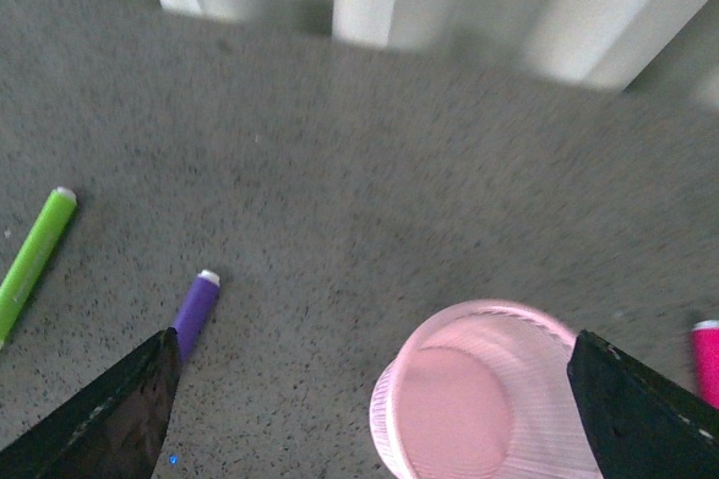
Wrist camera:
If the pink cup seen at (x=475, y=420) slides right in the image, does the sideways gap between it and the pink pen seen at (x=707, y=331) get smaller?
Yes

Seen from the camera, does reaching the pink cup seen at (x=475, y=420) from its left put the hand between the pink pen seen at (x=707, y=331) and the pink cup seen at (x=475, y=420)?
No

